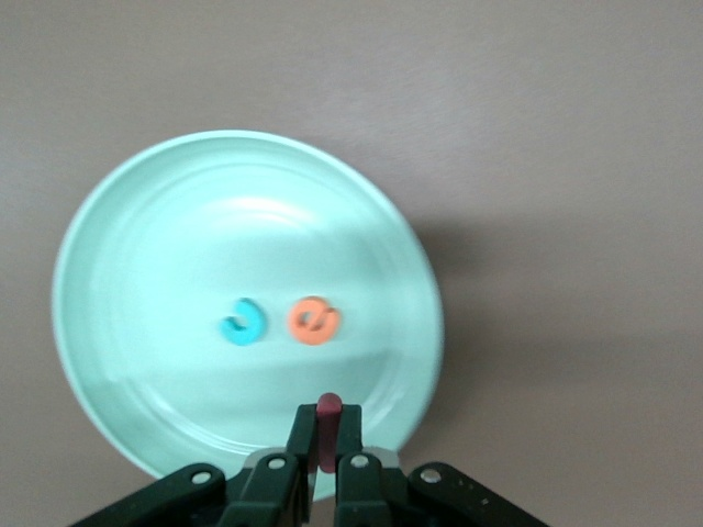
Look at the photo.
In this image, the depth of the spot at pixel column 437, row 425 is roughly 24.0 cm.
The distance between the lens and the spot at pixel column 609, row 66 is 19.9 cm.
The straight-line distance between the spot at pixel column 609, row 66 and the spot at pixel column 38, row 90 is 28.8 cm.
